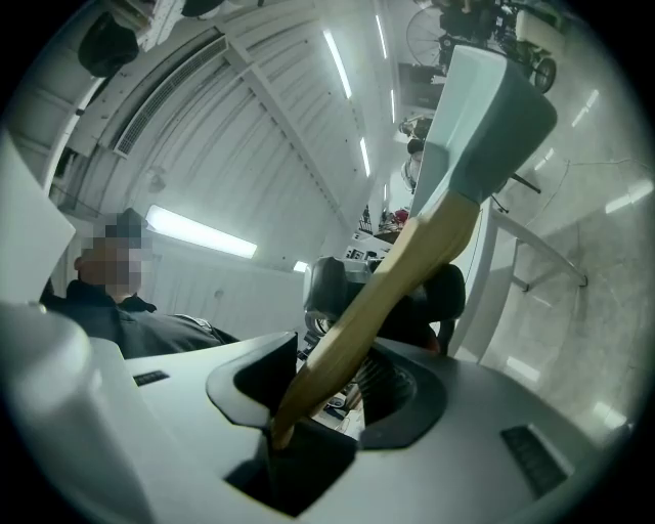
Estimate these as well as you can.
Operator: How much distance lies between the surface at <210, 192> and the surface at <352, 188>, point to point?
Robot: Somewhere around 375.0 cm.
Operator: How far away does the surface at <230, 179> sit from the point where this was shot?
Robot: I'd say 152.0 cm.
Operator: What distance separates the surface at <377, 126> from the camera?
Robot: The surface at <377, 126> sits about 349.9 cm away.
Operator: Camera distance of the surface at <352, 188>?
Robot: Depth: 425.8 cm.
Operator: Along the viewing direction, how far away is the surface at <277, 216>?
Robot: Maybe 245.1 cm.
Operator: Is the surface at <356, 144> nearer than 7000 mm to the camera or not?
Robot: yep
